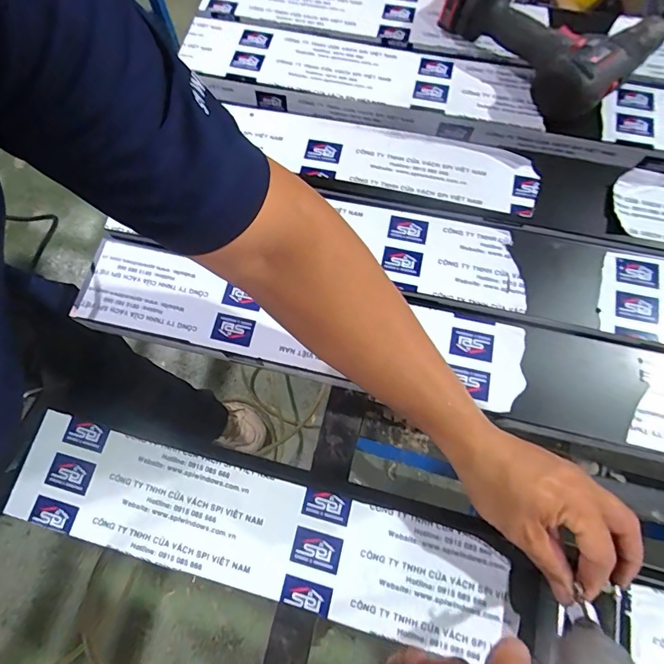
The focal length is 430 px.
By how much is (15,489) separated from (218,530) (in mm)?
202

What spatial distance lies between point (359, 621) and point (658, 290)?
44.9 centimetres

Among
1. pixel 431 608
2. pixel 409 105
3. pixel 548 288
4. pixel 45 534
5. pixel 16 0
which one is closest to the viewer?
pixel 16 0

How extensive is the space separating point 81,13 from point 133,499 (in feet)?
1.268

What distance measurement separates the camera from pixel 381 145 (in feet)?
1.700

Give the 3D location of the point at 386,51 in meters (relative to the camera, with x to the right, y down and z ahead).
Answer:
(0.074, -0.388, 0.576)

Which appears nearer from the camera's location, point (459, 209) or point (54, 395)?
point (54, 395)

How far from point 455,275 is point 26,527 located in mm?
1441

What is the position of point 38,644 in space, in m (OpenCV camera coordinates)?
(-0.794, 0.839, 1.144)

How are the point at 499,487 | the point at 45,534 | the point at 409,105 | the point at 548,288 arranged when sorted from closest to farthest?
the point at 499,487 → the point at 548,288 → the point at 409,105 → the point at 45,534

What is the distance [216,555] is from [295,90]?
555 mm

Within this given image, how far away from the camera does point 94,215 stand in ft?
4.833

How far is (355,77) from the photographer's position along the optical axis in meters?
0.558

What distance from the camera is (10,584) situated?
3.894 feet

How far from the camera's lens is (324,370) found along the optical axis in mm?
443

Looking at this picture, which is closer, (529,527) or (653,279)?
(529,527)

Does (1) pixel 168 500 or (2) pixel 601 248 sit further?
(2) pixel 601 248

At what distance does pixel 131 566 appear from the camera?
121.7cm

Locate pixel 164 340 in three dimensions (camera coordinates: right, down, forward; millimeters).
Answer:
(-184, 8, 456)

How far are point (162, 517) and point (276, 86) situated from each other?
54.0 centimetres

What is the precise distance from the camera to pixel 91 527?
0.396 m

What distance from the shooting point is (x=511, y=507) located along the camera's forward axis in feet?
1.141

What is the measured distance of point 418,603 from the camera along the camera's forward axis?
391 mm
